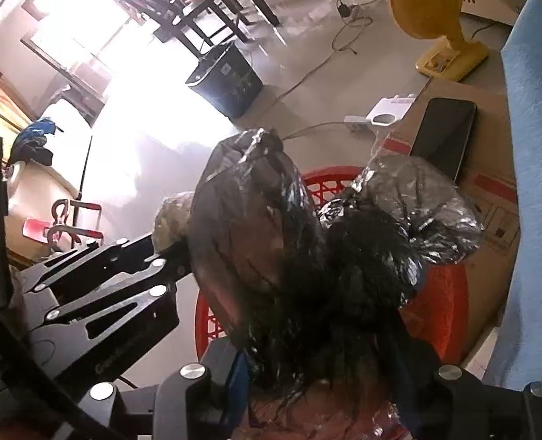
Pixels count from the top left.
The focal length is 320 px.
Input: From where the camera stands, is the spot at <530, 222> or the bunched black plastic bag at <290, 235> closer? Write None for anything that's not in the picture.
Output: bunched black plastic bag at <290, 235>
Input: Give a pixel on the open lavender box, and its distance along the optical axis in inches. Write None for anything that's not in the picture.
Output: None
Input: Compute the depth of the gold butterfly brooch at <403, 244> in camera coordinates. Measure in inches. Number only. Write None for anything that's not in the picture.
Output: None
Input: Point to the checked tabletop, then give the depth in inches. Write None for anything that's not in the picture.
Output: None
